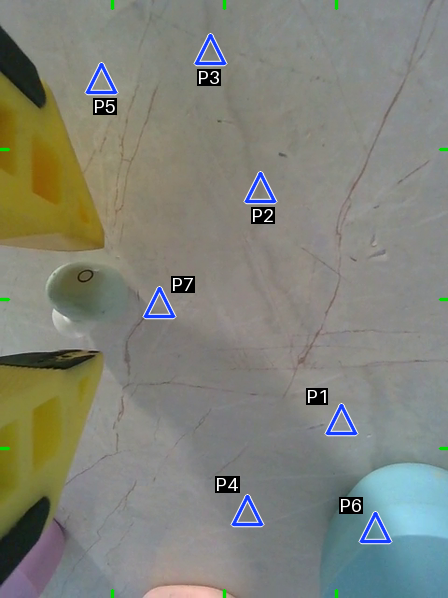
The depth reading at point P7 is 103 mm.
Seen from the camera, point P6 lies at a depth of 90 mm.
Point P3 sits 74 mm from the camera.
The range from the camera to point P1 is 104 mm.
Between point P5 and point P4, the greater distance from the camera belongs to point P4.
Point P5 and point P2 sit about 43 mm from each other.
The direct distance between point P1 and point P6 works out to 27 mm.
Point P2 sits 83 mm from the camera.
